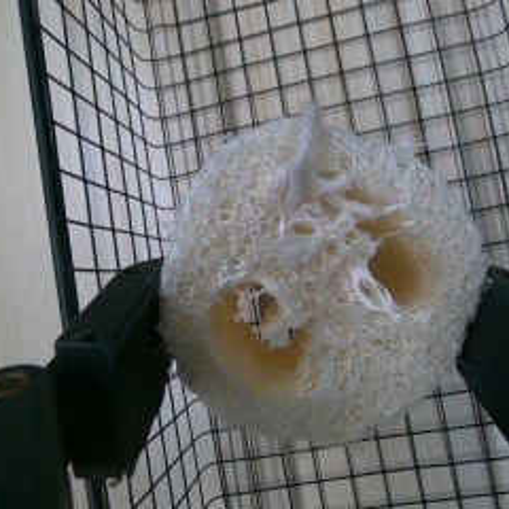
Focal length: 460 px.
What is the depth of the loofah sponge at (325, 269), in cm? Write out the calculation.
True size ≈ 5.5 cm
Opposite edges: (248, 427), (386, 145)
Size in the image = √((386 − 248)² + (427 − 145)²) = 314 px
Depth = focal length × true size ÷ size in the image = 460 × 5.5 ÷ 314 = 8.1 cm
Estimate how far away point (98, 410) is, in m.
0.068
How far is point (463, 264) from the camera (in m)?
0.081
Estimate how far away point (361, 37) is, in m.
0.185
